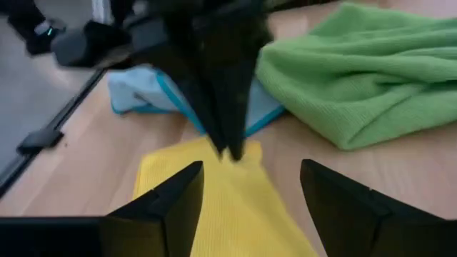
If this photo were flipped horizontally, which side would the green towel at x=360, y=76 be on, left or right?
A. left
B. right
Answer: A
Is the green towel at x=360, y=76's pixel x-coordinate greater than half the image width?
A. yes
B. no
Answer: A
